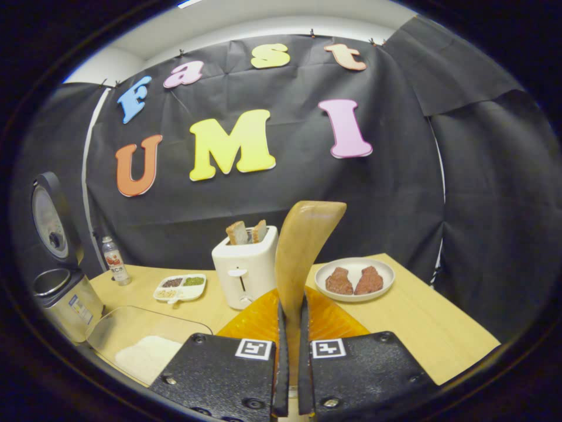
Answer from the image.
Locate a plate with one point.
(354, 278)

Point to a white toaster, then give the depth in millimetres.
(243, 266), 339 mm

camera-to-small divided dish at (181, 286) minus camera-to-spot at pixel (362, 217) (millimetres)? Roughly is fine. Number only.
-230

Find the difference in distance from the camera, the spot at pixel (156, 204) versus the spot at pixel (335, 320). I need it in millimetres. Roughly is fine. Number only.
609

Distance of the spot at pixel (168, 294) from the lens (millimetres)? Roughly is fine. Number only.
403

